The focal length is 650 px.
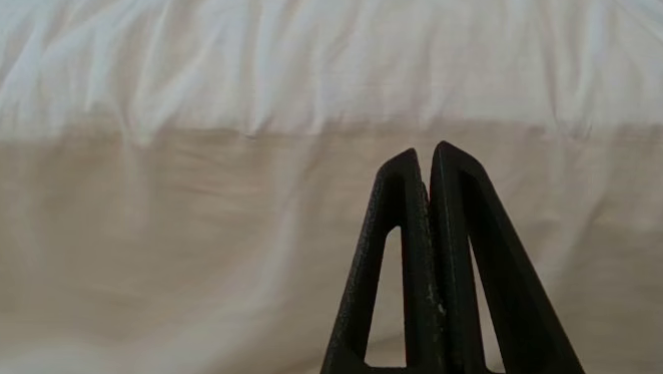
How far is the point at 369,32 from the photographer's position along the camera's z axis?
14.43 inches

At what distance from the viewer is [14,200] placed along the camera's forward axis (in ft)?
1.289

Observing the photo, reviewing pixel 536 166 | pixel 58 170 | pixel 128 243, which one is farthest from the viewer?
pixel 128 243

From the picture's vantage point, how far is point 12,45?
384mm

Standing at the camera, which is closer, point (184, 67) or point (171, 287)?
point (184, 67)

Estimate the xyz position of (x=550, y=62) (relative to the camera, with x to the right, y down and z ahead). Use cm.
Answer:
(12.1, -6.9, 35.3)

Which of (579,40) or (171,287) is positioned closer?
(579,40)

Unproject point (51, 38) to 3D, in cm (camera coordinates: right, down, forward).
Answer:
(-16.1, -8.5, 38.4)

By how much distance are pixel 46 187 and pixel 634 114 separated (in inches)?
13.03

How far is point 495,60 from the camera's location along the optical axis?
354 millimetres

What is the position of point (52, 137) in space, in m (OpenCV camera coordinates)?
(-0.153, -0.027, 0.367)

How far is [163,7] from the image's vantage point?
1.286 ft

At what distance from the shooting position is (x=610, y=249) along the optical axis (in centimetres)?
36.7

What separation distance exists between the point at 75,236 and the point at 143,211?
5.2 centimetres

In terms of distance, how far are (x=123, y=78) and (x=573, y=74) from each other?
0.812ft

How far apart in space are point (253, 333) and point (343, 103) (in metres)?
0.162

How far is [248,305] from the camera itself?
410 millimetres

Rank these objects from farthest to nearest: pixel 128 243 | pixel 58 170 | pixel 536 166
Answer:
1. pixel 128 243
2. pixel 58 170
3. pixel 536 166

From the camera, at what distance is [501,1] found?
37.7 cm

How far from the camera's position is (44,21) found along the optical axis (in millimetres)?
394

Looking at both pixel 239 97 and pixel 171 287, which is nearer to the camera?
pixel 239 97

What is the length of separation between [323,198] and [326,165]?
2.0 cm

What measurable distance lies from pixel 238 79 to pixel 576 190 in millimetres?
196
